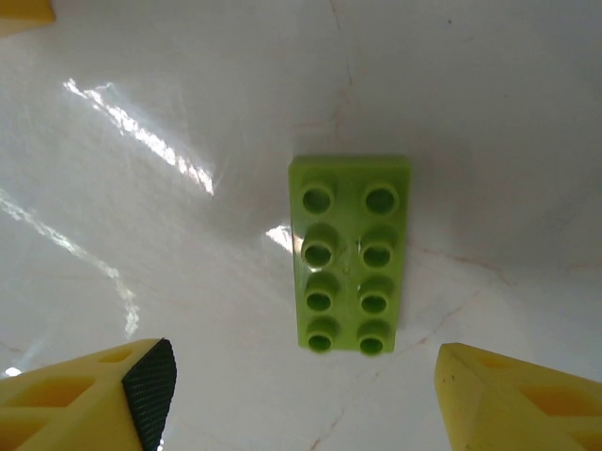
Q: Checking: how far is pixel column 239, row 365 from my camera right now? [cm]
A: About 14.6 cm.
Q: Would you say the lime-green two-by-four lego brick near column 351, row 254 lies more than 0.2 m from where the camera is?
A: No
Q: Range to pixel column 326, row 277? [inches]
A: Depth: 4.5 in.
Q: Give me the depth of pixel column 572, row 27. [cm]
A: It's 8.3 cm away.
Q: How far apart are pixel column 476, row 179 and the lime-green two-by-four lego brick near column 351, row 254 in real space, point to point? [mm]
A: About 40 mm.
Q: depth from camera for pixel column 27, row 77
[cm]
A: Close to 10.4 cm.
